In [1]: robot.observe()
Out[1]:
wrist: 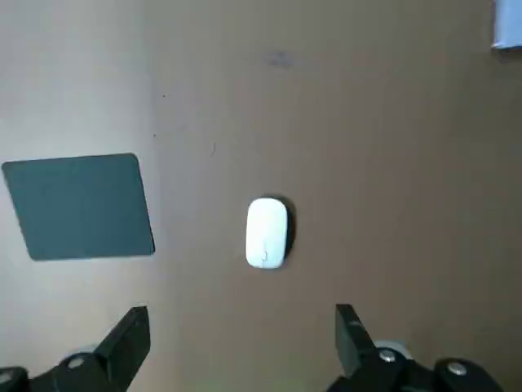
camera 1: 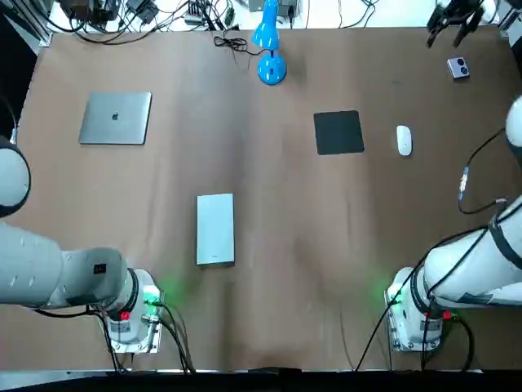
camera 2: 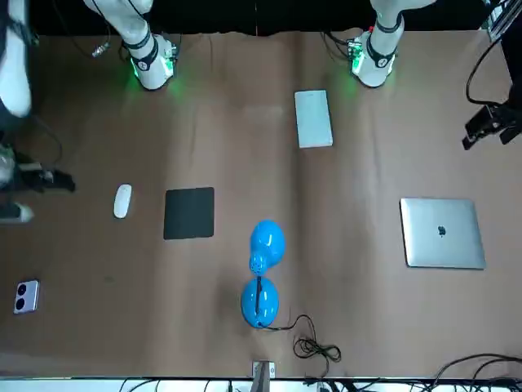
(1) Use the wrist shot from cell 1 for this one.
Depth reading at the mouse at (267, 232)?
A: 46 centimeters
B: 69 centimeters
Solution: A: 46 centimeters
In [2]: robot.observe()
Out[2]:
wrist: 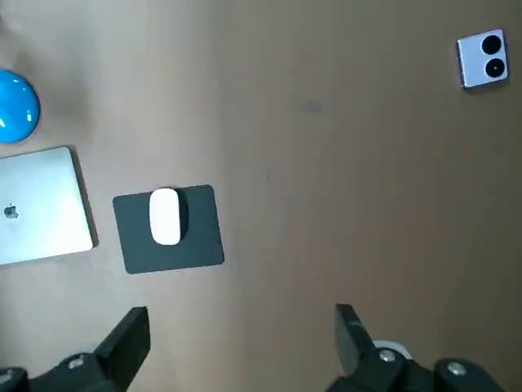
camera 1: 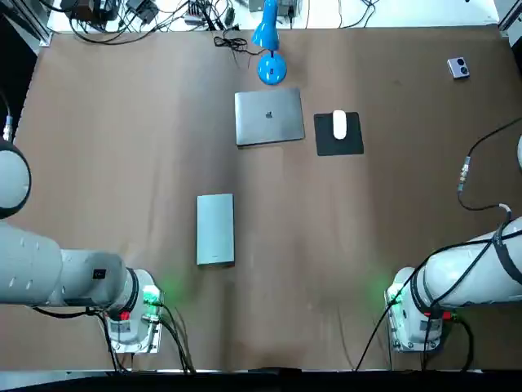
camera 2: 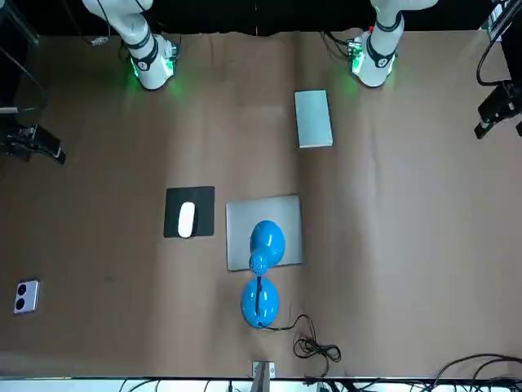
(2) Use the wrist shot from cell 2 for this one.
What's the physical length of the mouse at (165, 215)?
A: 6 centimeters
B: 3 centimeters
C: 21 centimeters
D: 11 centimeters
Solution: D: 11 centimeters
